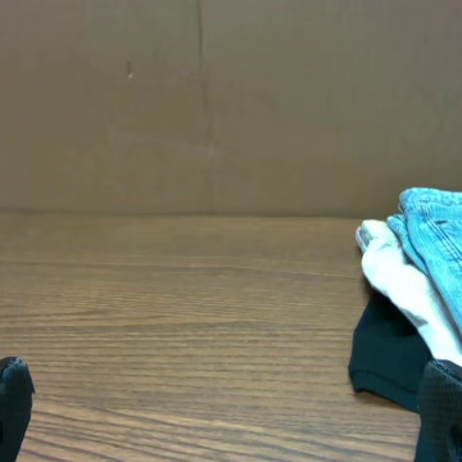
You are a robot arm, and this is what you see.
How much lateral travel brings the tool tip in line with the black cloth seen at (389, 348) (millimeters)?
134 millimetres right
From the fingertips, how far forward (along the gripper axis) is the black cloth seen at (389, 348) (millimeters)?
approximately 199 millimetres
